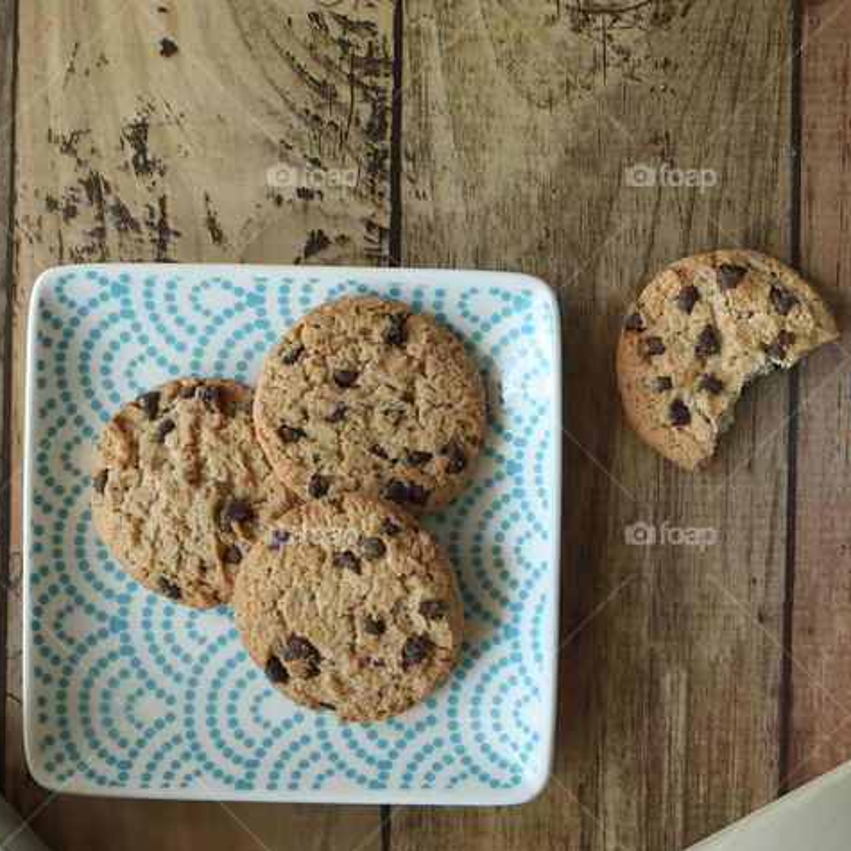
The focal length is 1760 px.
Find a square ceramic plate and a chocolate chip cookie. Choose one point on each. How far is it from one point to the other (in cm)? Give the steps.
Square ceramic plate: at (194, 661), depth ≈ 41.6 cm
Chocolate chip cookie: at (371, 405), depth ≈ 40.3 cm
Offset across the image ≈ 7.4 cm
Depth offset = 41.6 − 40.3 = 1.3 cm
Straight-line distance = √(offset across the image² + depth offset²) = √(7.4² + 1.3²) = 7.5 cm
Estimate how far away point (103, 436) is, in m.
0.408
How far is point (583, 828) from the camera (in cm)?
42.6
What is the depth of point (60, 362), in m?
0.410
